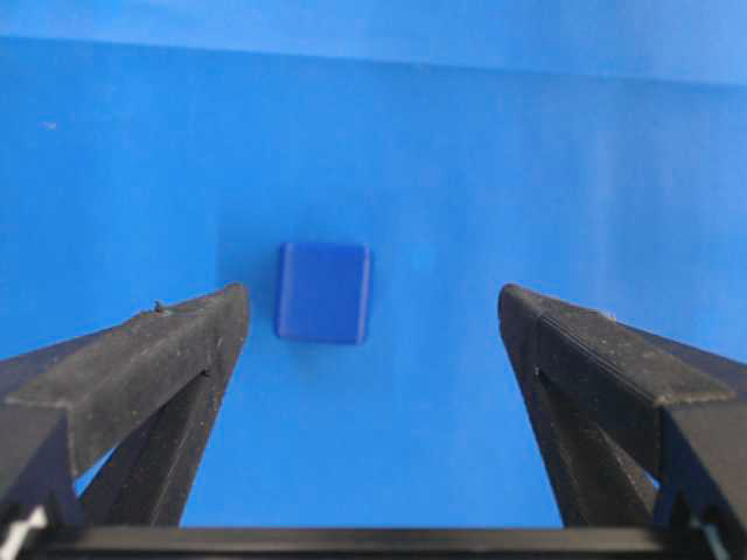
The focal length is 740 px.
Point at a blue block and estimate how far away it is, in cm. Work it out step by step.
Position in the image: (325, 292)
Endpoints: (319, 342), (326, 243)
Span in pixels = √((326 - 319)² + (342 - 243)²) = 99 px
Physical span ≈ 4.0 cm
Depth = focal length · physical span / span in pixels = 740 · 4.0 / 99 = 29.9 cm
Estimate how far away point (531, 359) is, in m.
0.14
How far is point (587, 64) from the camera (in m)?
0.34
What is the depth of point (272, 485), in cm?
34.3
